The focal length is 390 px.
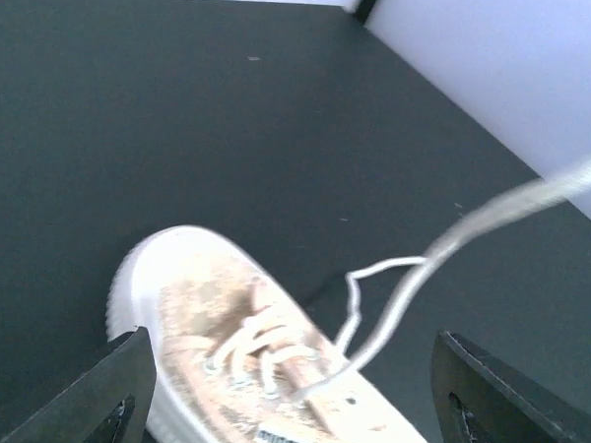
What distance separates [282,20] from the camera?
586mm

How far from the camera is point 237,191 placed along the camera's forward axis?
1.092ft

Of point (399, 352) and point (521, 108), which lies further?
point (521, 108)

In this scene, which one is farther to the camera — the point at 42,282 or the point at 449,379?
the point at 42,282

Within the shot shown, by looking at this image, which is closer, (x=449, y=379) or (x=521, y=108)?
(x=449, y=379)

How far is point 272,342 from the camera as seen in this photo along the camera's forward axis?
0.20 meters

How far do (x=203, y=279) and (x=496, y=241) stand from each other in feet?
1.14

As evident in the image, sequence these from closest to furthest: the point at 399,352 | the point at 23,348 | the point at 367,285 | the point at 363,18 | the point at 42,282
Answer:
the point at 23,348, the point at 42,282, the point at 399,352, the point at 367,285, the point at 363,18

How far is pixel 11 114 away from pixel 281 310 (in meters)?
0.26

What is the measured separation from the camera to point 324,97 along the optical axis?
1.594 ft

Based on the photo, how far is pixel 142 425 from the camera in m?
0.09

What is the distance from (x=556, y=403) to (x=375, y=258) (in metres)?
0.28

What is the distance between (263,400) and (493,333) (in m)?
0.25

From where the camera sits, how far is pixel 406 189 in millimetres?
428

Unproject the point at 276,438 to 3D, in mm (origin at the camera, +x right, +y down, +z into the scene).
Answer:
(-9, 101, 178)

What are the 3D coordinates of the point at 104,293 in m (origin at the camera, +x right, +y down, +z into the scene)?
(-0.119, 0.045, 0.238)

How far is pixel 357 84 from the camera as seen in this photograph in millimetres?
542

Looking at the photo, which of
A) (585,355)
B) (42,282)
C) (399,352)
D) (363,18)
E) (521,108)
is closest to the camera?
(42,282)

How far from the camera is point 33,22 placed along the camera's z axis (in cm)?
37.2

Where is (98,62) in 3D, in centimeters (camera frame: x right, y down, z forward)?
(-19.2, -15.5, 37.1)

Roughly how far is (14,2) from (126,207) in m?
0.28

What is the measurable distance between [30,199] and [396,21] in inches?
27.21

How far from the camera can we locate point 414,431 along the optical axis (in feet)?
0.62
